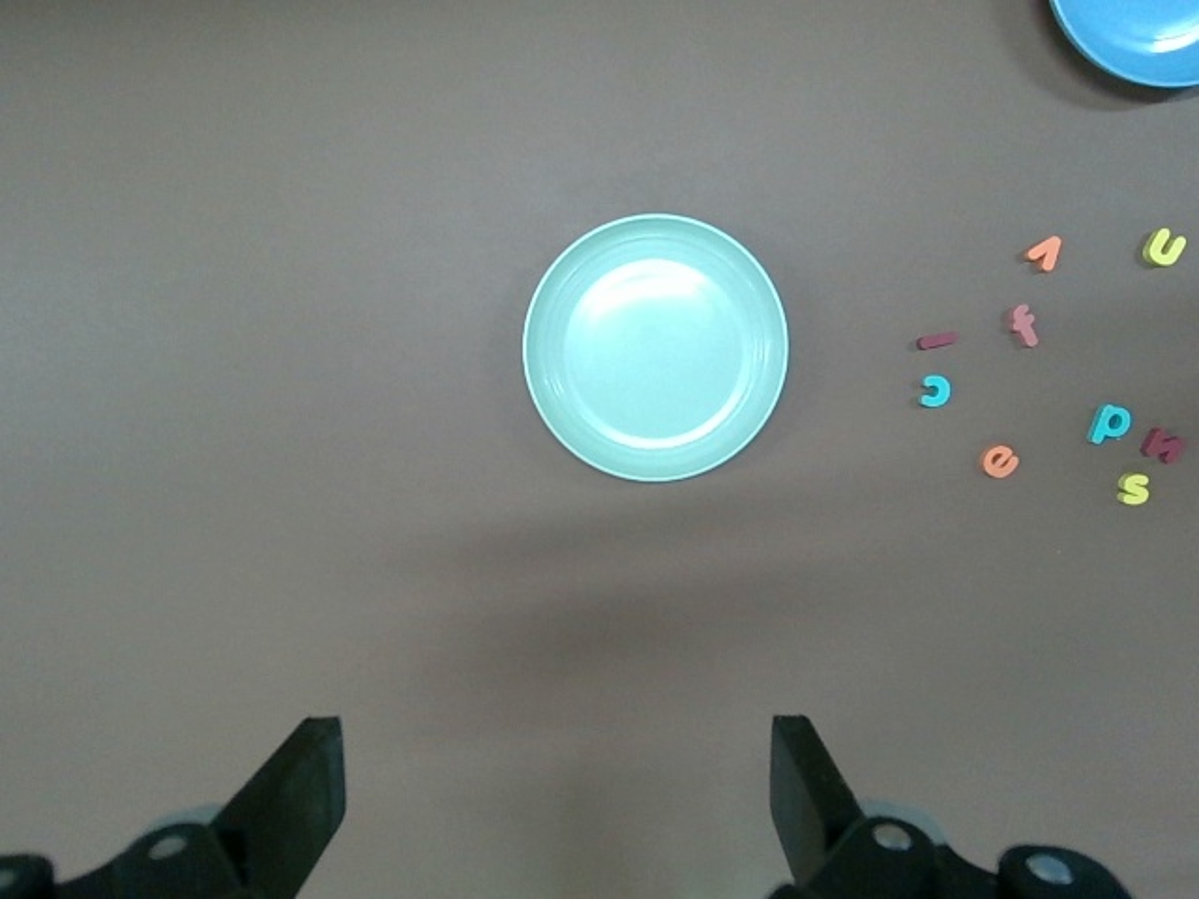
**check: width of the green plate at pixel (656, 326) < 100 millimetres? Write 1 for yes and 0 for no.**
0

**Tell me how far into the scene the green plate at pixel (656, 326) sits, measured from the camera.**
556 millimetres

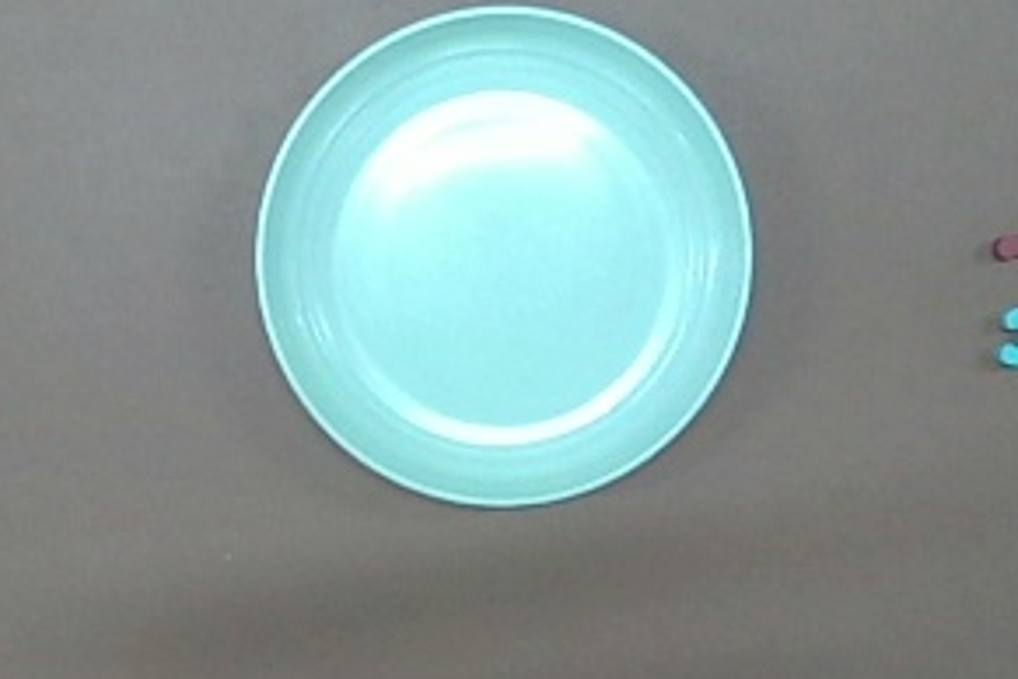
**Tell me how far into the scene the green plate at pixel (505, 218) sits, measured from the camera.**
555 millimetres

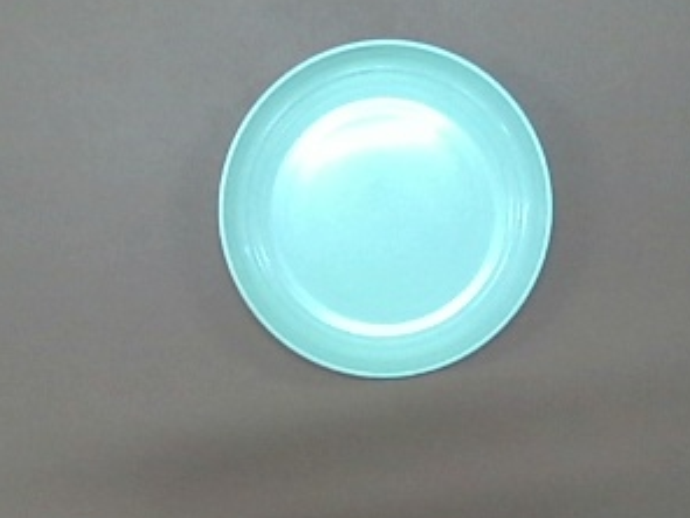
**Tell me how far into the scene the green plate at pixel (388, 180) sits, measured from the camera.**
549 millimetres

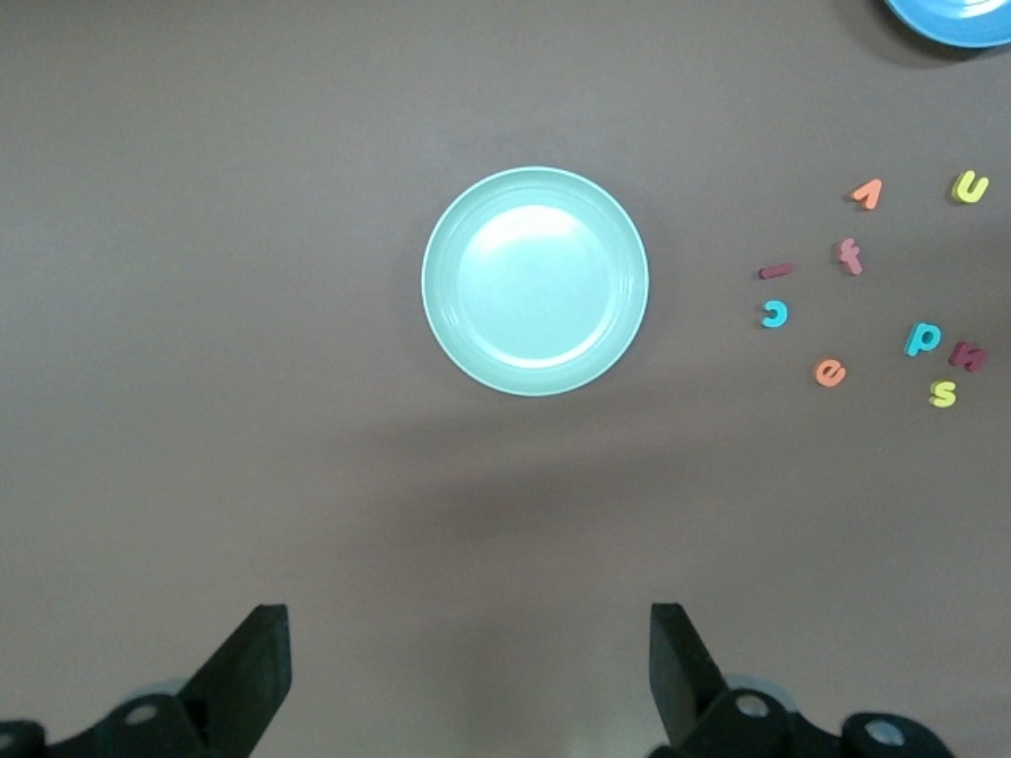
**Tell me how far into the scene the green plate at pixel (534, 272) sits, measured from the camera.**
548 millimetres

